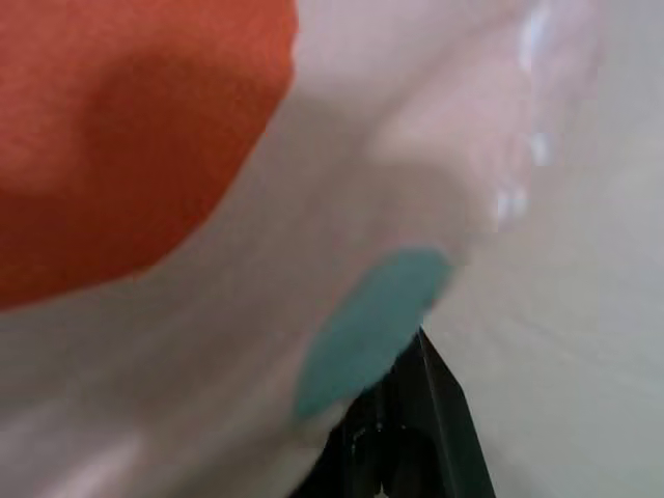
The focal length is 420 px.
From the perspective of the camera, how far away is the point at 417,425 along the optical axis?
66 millimetres

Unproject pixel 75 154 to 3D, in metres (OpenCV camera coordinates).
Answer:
(-0.050, -0.017, 0.081)

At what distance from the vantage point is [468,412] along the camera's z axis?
0.246 feet

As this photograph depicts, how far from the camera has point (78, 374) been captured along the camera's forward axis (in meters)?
0.09

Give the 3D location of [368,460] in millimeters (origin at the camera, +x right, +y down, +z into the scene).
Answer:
(6, 35, 67)

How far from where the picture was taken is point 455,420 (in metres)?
0.07

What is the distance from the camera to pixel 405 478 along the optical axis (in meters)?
0.07

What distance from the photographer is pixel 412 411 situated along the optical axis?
6.8 centimetres

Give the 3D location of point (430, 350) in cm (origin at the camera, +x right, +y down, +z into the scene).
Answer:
(1.8, 2.0, 7.7)

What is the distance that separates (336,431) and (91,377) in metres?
0.05

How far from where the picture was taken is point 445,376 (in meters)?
0.08

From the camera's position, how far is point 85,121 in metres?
0.08

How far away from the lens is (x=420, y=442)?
65mm
